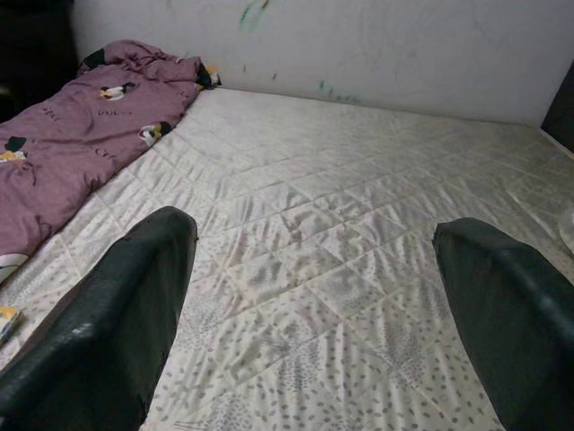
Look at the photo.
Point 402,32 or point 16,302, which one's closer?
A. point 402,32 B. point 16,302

B

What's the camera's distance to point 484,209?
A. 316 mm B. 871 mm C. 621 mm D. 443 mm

B

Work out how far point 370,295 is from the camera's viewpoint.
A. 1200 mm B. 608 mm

B

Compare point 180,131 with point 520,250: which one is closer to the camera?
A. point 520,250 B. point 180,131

A

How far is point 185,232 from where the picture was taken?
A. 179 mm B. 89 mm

B

